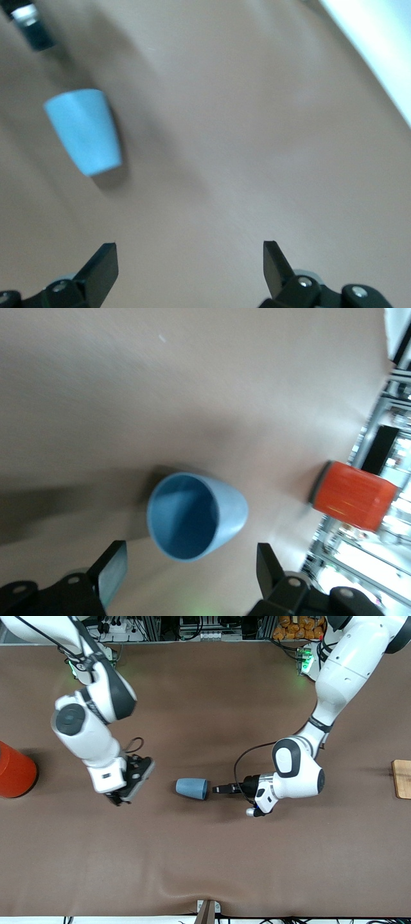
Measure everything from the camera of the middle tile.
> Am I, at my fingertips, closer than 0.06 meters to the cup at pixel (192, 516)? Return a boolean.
False
